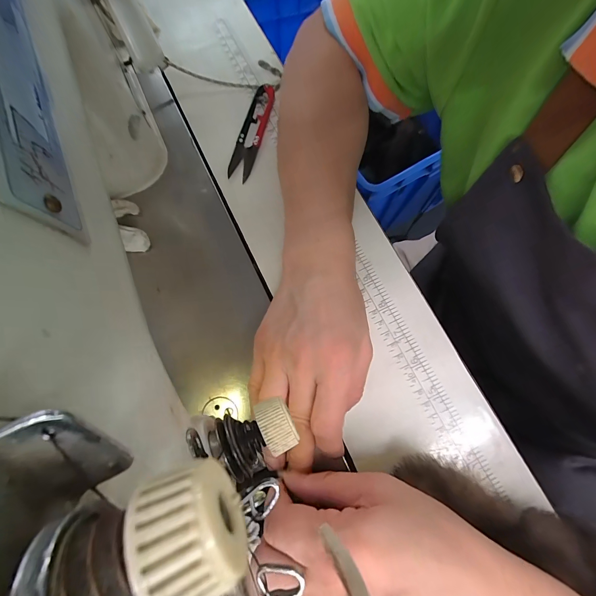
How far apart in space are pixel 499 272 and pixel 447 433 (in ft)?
0.426

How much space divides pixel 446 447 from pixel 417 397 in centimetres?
4.0

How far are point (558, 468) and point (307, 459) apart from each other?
330mm

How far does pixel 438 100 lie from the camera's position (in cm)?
24.7

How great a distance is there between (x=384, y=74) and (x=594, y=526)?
510 millimetres

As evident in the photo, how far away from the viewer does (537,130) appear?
0.202 metres

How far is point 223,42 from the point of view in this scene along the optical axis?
1.194 feet

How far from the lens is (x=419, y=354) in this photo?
25.3 cm

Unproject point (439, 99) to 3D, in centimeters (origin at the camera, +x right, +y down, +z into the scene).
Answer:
(11.0, -15.5, 24.6)

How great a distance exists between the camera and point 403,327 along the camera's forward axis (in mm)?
260

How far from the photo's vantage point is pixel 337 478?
0.196 meters

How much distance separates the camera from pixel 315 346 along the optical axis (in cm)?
19.8

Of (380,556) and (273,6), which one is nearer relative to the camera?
(380,556)

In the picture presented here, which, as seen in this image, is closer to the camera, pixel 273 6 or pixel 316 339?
pixel 316 339

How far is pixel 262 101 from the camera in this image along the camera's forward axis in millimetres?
323

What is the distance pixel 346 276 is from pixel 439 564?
16.3 cm

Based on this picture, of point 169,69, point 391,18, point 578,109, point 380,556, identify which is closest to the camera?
point 380,556

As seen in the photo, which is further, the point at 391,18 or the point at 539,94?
the point at 391,18

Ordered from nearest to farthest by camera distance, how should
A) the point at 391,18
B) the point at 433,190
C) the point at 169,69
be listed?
1. the point at 391,18
2. the point at 169,69
3. the point at 433,190

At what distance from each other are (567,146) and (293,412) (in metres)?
0.237

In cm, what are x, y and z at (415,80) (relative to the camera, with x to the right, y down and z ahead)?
(9.6, -17.8, 25.8)

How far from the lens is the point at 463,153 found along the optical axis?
0.875 feet

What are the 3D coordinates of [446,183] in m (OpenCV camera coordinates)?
(0.144, -0.111, 0.307)
